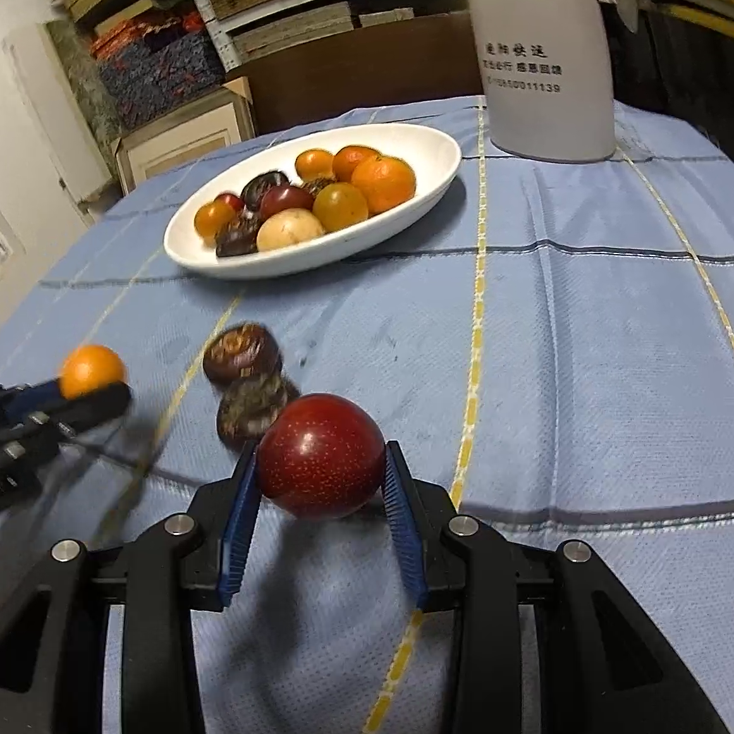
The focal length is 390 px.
To reach the dark chestnut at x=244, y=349, which way would the white plate at x=431, y=152 need to slide across the image, right or left? Answer: Left.
Versus the tan round fruit at x=290, y=226, is the white plate at x=431, y=152 further right or further left in the image? Answer: Right.
To get to the white plate at x=431, y=152, which way along the depth axis does the red fruit at x=322, y=452 move, closer to the camera or farther from it? Answer: Farther.
Is a gripper opening of 21 millimeters too small to fit around the red fruit at x=322, y=452? Answer: Yes.
If the robot picked up the dark chestnut, which way would it have to carry it in the image to reach the tan round fruit at x=290, y=226, down or up? Answer: Up.
So to get the dark chestnut to the red fruit at x=322, y=452, are we moving it closer to the camera or farther from the camera? Answer: Closer.
Hey, the place where the red fruit at x=322, y=452 is: how would the tan round fruit at x=290, y=226 have to move to get there, in the camera's left/right, up/down and forward/back? Answer: 19 millimeters right / 104 millimeters down / 121 millimeters back.
